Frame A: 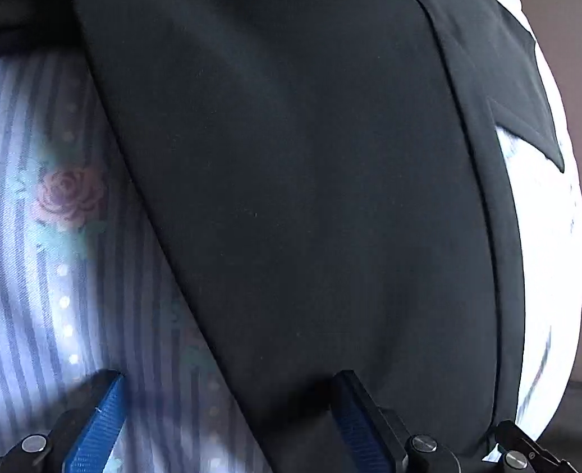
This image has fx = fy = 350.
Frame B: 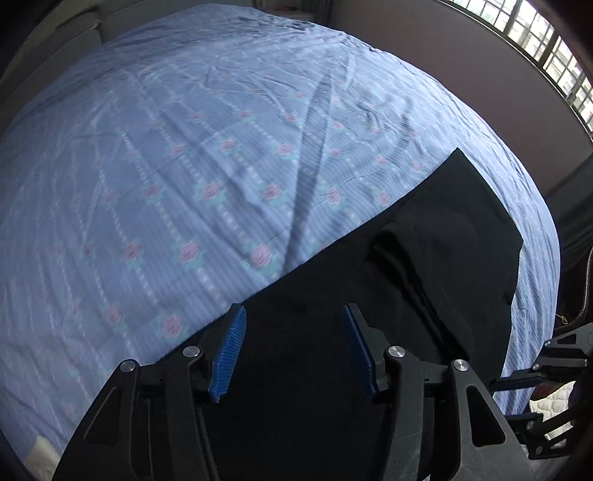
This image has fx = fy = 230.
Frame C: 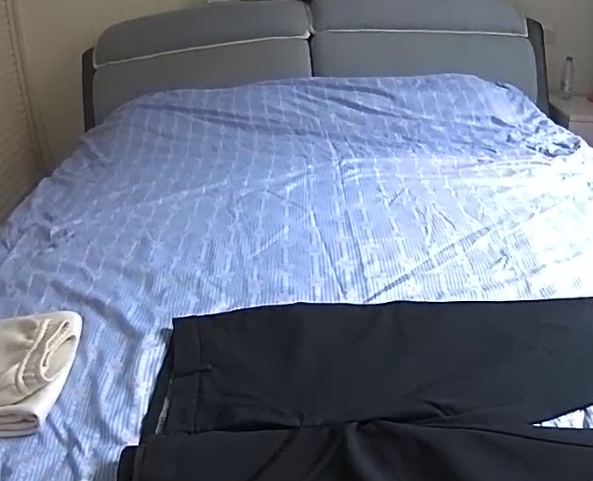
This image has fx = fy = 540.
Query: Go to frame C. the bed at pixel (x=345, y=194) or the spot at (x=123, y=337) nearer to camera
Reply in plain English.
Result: From the camera's viewpoint, the closer of the bed at pixel (x=345, y=194) and the spot at (x=123, y=337) is the spot at (x=123, y=337).
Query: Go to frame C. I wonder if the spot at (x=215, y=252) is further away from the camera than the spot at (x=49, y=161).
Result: No
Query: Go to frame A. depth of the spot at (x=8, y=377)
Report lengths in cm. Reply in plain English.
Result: Seen from the camera, the spot at (x=8, y=377) lies at a depth of 6.8 cm.
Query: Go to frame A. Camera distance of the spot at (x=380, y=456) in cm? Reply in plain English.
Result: From where the picture was taken, the spot at (x=380, y=456) is about 7.1 cm away.
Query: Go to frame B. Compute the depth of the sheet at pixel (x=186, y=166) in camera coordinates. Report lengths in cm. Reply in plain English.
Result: From the look of it, the sheet at pixel (x=186, y=166) is 23.0 cm from the camera.
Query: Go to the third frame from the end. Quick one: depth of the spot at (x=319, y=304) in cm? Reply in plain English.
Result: The picture puts the spot at (x=319, y=304) at a depth of 10.9 cm.
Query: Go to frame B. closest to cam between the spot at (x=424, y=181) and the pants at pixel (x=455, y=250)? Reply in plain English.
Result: Depth-wise, of the spot at (x=424, y=181) and the pants at pixel (x=455, y=250), the nearer is the pants at pixel (x=455, y=250).
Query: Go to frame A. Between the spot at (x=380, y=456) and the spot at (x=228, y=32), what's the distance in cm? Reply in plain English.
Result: The actual distance between the spot at (x=380, y=456) and the spot at (x=228, y=32) is close to 13.1 cm.
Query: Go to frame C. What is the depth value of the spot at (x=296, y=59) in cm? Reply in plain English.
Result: In camera coordinates, the spot at (x=296, y=59) has a depth of 206.2 cm.
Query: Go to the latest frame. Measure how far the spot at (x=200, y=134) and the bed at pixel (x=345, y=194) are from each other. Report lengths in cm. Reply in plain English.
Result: A straight line from the spot at (x=200, y=134) to the bed at pixel (x=345, y=194) would be 66.0 cm long.
